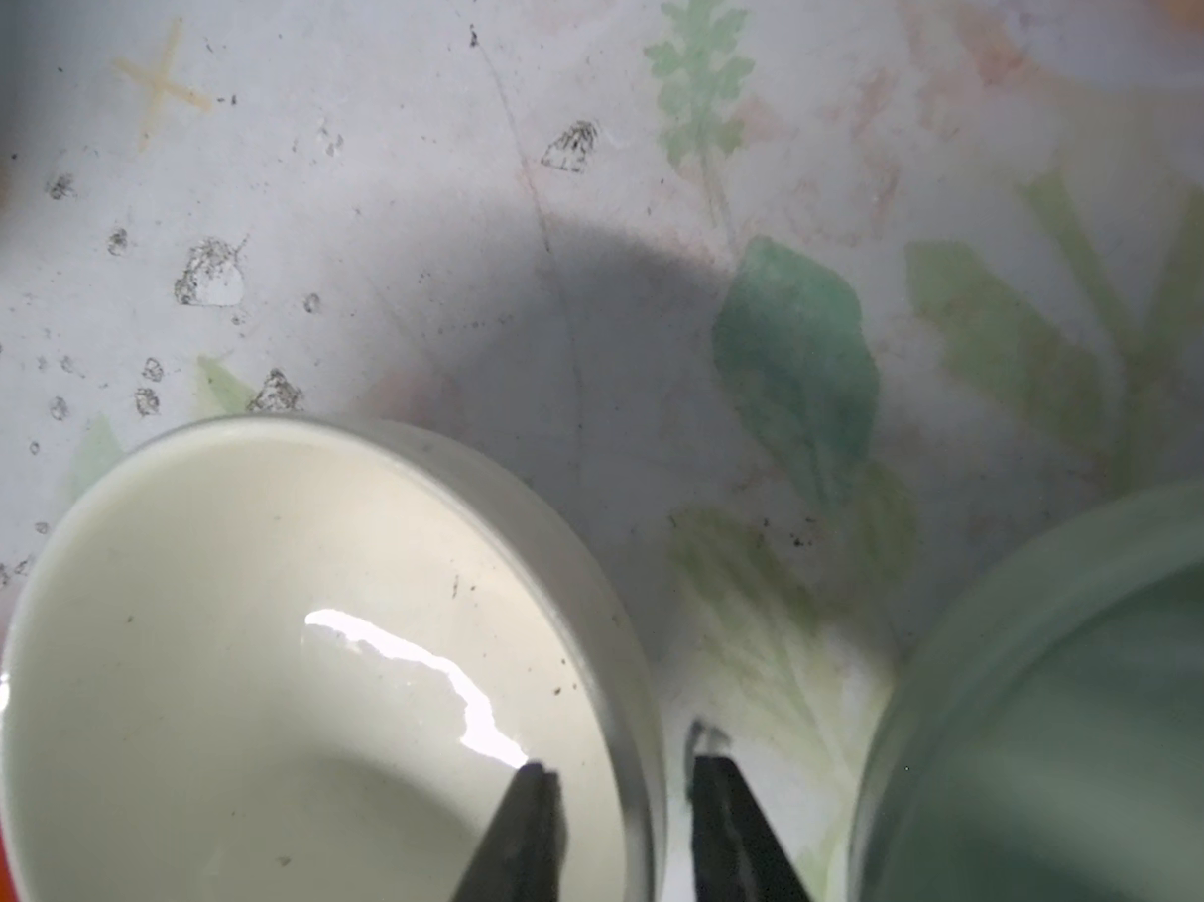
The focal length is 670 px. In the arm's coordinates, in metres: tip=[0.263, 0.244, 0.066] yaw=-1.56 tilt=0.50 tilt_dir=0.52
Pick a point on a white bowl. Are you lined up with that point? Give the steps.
White bowl: pixel (317, 625)
Spot straight below the gripper: (672, 643)
Offset right in the image: about -0.073 m
Offset up in the image: about 0.004 m
Image right, in the arm's axes = (cos(yaw), sin(yaw)) = (cos(-1.56), sin(-1.56)) = (0.011, -1.000)
Image up, in the arm's axes = (-sin(yaw), cos(yaw)) = (1.000, 0.011)
Move = offset right * image right + offset up * image up = -0.073 * (0.011, -1.000) + 0.004 * (1.000, 0.011) = (0.003, 0.073) m
Target = tip + move = (0.263, 0.244) + (0.003, 0.073) = (0.266, 0.317) m
Length of the move = sqrt(0.003^2 + 0.073^2) = 0.073 m
Lined up (within 0.02 m)? 0.073 >= 0.02, so no
